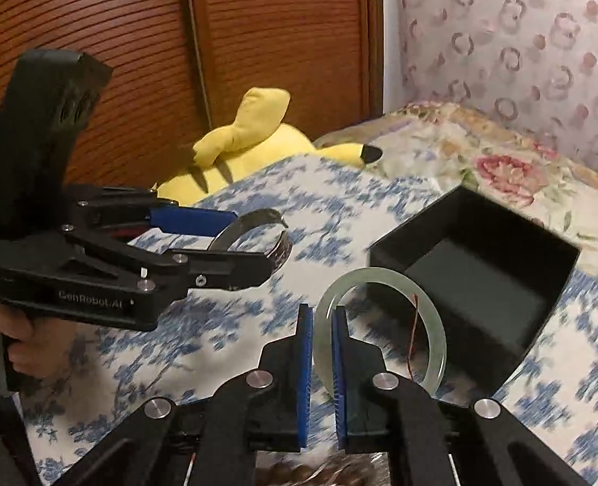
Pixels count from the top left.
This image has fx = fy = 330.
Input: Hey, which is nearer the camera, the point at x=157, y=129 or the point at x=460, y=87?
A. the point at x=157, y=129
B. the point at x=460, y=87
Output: A
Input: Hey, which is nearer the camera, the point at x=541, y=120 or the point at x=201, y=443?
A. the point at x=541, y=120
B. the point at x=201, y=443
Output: B
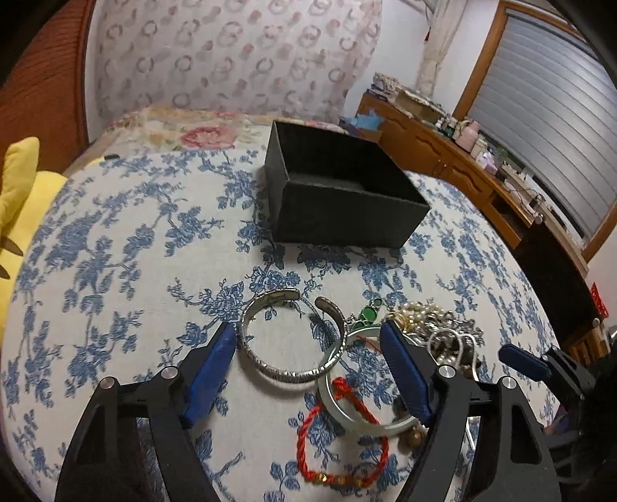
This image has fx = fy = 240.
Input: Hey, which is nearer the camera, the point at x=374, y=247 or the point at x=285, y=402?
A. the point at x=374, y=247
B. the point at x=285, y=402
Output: B
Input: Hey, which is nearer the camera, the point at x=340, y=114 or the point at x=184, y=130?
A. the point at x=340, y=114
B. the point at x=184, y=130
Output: B
